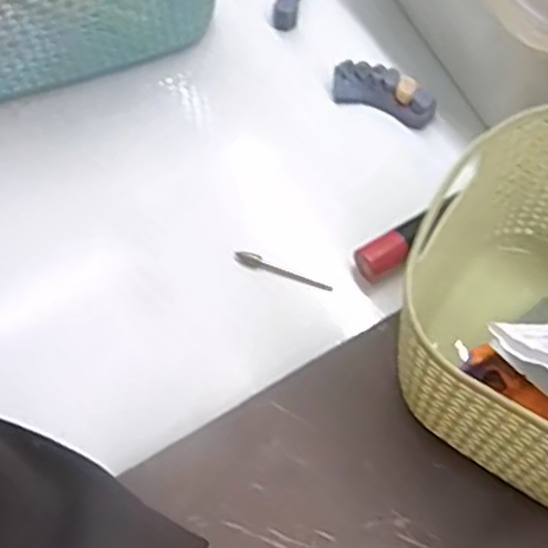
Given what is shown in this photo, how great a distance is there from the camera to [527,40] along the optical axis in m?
0.30

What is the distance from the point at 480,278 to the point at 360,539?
0.385ft

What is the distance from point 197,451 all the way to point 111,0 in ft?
0.66

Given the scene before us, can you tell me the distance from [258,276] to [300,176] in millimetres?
61

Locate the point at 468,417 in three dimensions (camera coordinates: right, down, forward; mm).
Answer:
(64, 47, 251)

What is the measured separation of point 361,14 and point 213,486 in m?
0.26

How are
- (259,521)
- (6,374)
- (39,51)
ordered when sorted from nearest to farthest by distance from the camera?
(259,521) → (6,374) → (39,51)

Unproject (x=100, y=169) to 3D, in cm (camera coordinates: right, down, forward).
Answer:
(-8.1, -4.9, 36.5)

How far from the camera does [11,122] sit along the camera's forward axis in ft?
1.25

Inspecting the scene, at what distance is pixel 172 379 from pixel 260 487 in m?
0.06

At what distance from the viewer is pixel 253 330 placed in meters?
0.32

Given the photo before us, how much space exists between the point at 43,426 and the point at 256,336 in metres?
0.09

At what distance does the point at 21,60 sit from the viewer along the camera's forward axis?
35.8cm

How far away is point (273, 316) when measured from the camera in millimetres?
325

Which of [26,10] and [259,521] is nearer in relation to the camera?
[259,521]

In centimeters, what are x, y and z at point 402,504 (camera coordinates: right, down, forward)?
(4.8, 8.7, 28.9)

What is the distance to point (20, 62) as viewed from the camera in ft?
1.18

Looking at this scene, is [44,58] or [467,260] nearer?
[467,260]

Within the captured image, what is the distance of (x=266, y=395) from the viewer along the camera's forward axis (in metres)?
0.31

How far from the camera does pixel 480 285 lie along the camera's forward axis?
321mm

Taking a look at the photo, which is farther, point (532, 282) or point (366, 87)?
point (366, 87)

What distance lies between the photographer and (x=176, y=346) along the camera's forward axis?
0.32 meters

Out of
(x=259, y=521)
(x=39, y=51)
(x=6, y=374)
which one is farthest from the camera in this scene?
(x=39, y=51)
